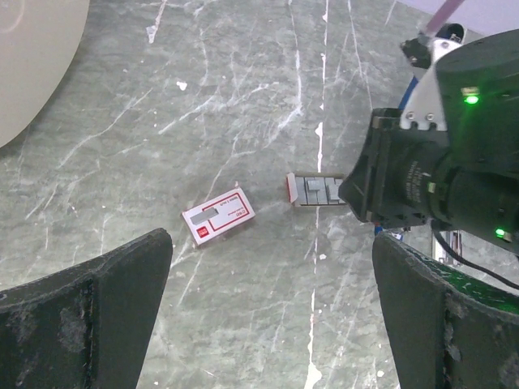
<question>Would the red-and-white staple box sleeve go between two walls 3 inches apart?</question>
<answer>Yes</answer>
<question>How long is the red-and-white staple box sleeve, as best you can tell? Roughly is fine. Write numbers in words.</question>
<answer>Three inches</answer>
